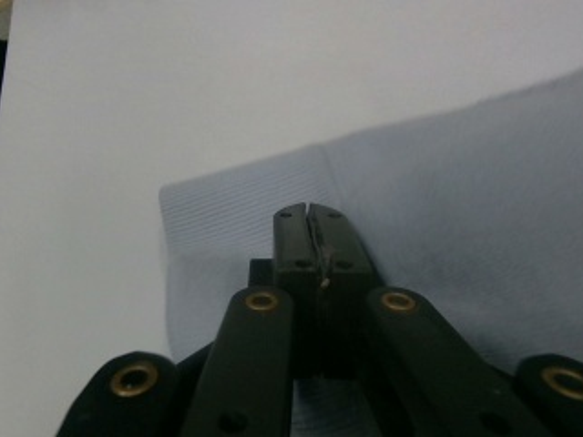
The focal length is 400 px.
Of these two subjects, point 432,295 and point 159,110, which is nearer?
point 432,295

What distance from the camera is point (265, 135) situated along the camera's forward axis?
15.7 cm

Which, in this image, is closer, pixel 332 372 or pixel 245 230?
pixel 332 372

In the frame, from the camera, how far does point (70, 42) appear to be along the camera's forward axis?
19.6 centimetres

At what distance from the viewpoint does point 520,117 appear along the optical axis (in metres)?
0.133

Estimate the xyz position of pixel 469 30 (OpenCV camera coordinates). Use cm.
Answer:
(7.5, -8.0, 17.3)

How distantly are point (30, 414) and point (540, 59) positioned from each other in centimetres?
22.3

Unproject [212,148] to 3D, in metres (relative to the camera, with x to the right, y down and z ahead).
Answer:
(-0.032, -0.028, 0.157)

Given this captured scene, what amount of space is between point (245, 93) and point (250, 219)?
0.214 feet

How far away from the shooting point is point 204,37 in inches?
7.35

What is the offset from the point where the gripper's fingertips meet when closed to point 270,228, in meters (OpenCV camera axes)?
(-0.008, -0.003, 0.011)

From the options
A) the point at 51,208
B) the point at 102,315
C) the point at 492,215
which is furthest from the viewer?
the point at 51,208

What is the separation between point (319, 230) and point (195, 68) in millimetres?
121

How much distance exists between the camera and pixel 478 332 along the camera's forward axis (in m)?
0.093

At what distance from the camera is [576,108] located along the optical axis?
129 mm

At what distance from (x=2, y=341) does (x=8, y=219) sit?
0.050 m

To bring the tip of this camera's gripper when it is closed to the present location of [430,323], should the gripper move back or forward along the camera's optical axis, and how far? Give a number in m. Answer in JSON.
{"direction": "back", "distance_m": 0.045}

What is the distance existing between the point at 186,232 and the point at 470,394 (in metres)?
0.108

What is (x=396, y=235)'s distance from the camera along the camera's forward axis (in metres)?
0.109

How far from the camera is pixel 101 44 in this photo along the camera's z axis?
0.193 metres

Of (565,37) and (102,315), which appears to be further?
(565,37)

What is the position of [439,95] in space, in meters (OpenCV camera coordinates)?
(0.058, -0.048, 0.158)

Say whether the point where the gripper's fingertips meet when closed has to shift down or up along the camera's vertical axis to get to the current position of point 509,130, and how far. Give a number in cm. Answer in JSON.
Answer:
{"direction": "up", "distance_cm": 3.4}

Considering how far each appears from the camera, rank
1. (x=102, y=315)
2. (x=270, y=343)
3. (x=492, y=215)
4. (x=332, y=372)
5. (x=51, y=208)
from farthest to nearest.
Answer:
1. (x=51, y=208)
2. (x=102, y=315)
3. (x=492, y=215)
4. (x=332, y=372)
5. (x=270, y=343)

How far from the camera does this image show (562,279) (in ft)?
0.314

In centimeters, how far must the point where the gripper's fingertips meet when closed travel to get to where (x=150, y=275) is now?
5.7

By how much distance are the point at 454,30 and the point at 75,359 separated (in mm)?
195
